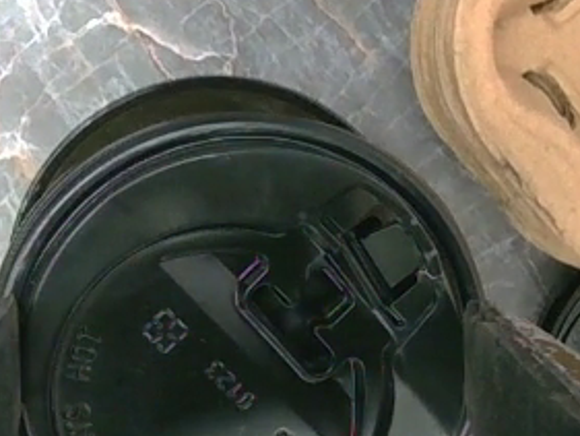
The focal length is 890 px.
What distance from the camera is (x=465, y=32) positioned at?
0.207 metres

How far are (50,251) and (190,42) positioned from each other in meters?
0.142

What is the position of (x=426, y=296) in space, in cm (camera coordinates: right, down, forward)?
(2.3, 1.4, 15.6)

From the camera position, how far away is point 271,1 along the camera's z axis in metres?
0.278

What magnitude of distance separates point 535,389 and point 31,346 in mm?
81

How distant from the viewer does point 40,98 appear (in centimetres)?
27.2

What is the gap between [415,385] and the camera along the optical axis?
0.156 meters

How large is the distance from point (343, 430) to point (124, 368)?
0.039m

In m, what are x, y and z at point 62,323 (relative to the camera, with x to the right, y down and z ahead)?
(-0.038, 0.018, 0.147)

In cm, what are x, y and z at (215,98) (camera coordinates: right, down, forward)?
(-1.5, -2.4, 17.6)

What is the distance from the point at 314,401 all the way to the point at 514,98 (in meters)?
0.098

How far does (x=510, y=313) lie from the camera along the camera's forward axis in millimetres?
302

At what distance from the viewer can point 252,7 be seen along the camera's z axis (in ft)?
0.909

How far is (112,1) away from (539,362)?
0.198 metres

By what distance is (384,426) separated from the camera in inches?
6.16

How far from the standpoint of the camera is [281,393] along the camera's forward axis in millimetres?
154

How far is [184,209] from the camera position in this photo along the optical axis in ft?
0.488

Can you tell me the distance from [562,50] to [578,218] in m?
0.061
